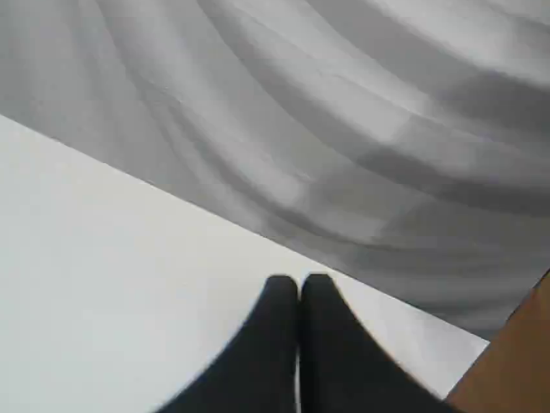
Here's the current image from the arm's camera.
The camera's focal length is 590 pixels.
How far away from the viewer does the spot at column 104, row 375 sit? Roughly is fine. About 42 cm.
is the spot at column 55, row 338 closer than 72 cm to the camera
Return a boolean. true
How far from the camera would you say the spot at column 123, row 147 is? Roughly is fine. Roughly 138 cm from the viewpoint.
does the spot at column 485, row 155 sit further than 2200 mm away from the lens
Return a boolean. false
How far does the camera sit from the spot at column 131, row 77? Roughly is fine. About 132 cm from the camera.
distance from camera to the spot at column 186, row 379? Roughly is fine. 46 cm or so.
